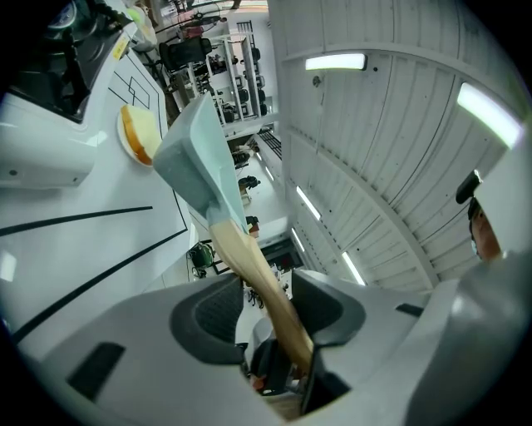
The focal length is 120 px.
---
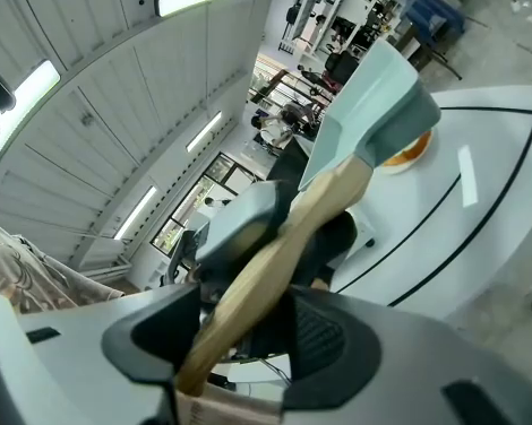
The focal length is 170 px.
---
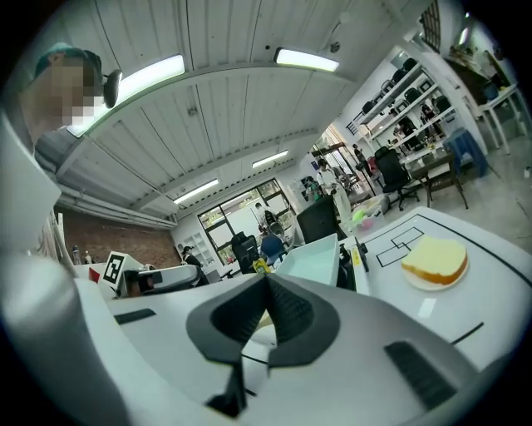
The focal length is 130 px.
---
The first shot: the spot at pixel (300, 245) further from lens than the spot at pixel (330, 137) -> Yes.
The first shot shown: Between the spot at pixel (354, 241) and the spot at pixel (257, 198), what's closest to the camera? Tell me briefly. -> That's the spot at pixel (354, 241).
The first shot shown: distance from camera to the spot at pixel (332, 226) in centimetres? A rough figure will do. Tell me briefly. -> The depth is 315 centimeters.
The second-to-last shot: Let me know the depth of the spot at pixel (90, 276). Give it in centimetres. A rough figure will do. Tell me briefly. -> I'd say 191 centimeters.
